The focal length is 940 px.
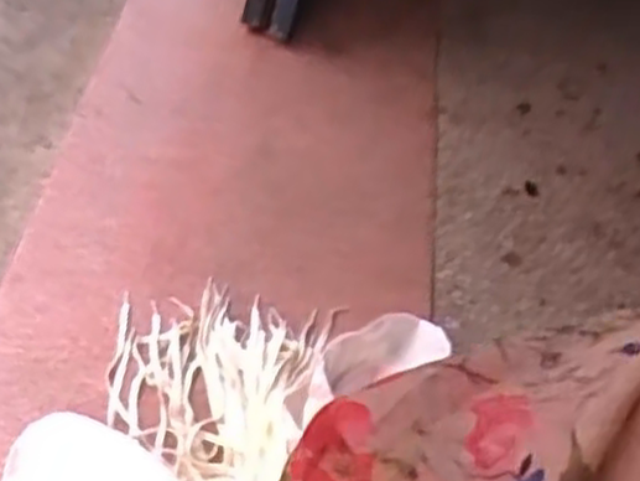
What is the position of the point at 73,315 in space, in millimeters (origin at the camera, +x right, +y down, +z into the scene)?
(-282, 86, 1057)

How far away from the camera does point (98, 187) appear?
1.20 meters

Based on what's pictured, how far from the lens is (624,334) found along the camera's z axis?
31.5cm

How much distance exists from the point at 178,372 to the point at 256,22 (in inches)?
28.37

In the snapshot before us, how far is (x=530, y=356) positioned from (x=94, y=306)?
2.722 ft

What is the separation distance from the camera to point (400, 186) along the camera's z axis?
1344mm

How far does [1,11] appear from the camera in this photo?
1440 mm

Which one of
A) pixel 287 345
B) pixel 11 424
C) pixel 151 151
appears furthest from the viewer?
pixel 151 151

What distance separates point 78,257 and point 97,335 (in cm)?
12.1

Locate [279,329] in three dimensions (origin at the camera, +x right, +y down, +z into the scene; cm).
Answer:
(-4.9, 10.4, 111.4)

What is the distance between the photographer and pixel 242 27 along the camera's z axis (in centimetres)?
153.3

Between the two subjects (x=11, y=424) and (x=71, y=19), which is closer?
(x=11, y=424)

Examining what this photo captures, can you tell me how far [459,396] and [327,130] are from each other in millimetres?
1110

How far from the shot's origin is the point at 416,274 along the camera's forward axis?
4.104 ft

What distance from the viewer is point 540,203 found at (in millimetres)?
1427

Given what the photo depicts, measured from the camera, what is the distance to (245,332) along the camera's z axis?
109.2 centimetres

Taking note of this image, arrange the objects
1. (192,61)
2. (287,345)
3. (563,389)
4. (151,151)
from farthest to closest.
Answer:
1. (192,61)
2. (151,151)
3. (287,345)
4. (563,389)

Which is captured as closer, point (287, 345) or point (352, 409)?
point (352, 409)

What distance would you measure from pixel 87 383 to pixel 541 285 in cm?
62.5

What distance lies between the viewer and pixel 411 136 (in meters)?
1.43

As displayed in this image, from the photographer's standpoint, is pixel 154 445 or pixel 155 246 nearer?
pixel 154 445

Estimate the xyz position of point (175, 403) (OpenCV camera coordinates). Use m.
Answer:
(-0.157, 0.177, 1.013)

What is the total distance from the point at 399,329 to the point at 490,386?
80.3 cm
